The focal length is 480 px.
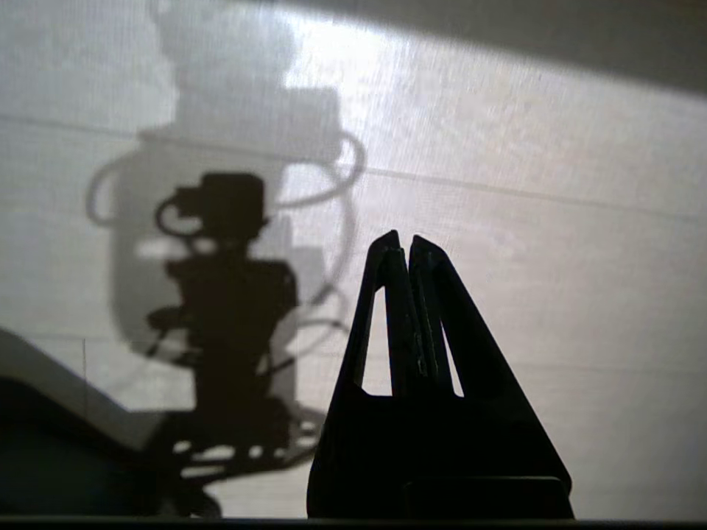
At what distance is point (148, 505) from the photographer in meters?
0.52

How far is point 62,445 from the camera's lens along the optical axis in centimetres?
46.7

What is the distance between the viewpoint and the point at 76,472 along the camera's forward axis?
0.45m

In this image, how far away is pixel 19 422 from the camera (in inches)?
18.24

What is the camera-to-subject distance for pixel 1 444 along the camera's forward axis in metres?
0.44

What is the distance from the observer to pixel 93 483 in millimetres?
455
